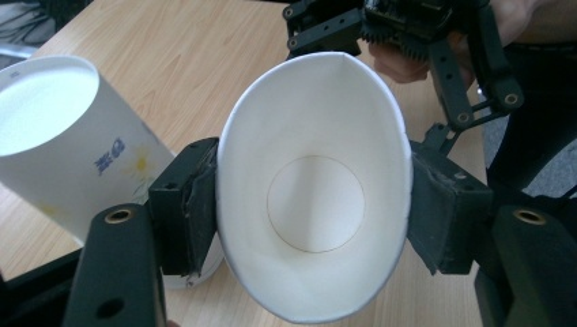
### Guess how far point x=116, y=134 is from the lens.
12.2 cm

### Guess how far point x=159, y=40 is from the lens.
42.4 cm

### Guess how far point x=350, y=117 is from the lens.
11.8 cm

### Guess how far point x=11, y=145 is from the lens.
10.2 cm

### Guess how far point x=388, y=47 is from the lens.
19.3 cm

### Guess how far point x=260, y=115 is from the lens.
11.3 cm

